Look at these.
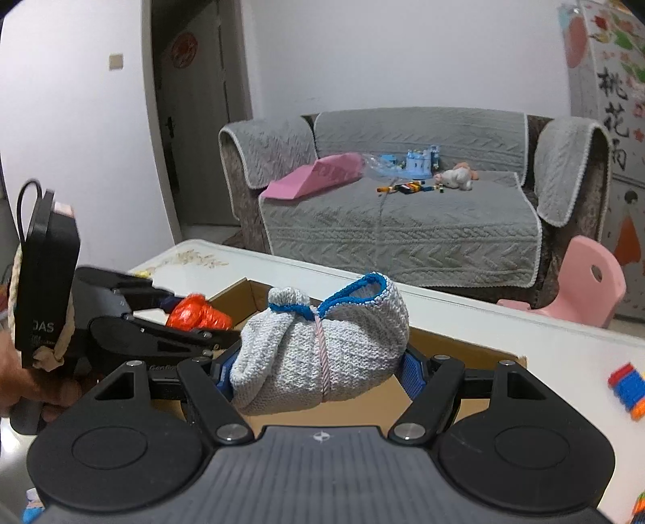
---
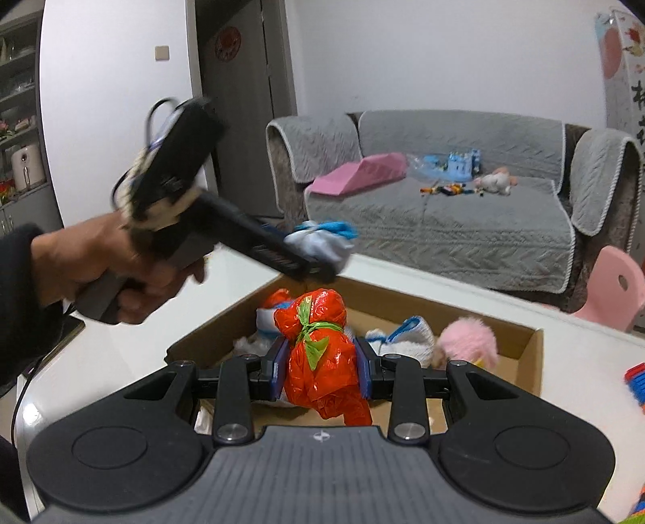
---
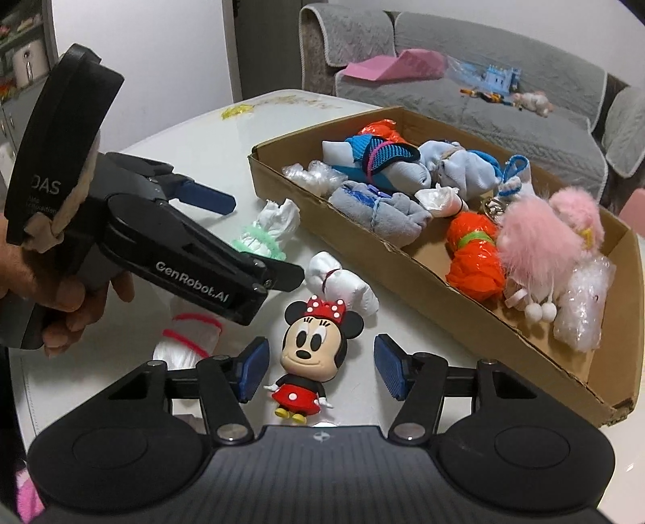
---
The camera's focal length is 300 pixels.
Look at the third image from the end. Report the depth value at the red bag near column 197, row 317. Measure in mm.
I'd estimate 235 millimetres.
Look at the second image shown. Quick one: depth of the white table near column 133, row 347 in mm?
It's roughly 355 millimetres from the lens.
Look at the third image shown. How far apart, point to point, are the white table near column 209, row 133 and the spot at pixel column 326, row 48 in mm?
~992 millimetres
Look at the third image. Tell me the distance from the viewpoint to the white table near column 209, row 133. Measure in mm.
Approximately 413 millimetres.
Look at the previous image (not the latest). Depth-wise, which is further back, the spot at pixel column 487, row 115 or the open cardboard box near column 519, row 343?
That's the spot at pixel column 487, row 115.
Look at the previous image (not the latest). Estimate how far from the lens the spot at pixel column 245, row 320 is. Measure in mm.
Looks like 352 millimetres.
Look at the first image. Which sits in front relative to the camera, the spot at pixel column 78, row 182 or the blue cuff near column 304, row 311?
The blue cuff near column 304, row 311 is the nearer one.
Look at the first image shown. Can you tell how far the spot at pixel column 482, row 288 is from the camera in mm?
About 924 millimetres from the camera.
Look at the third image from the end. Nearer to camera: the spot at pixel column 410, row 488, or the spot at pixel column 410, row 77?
The spot at pixel column 410, row 488 sits closer.
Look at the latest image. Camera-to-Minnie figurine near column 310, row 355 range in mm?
About 137 millimetres.
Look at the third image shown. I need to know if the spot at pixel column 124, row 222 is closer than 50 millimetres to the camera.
no
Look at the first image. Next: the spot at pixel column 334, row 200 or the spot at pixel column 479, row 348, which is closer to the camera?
Closer: the spot at pixel column 479, row 348
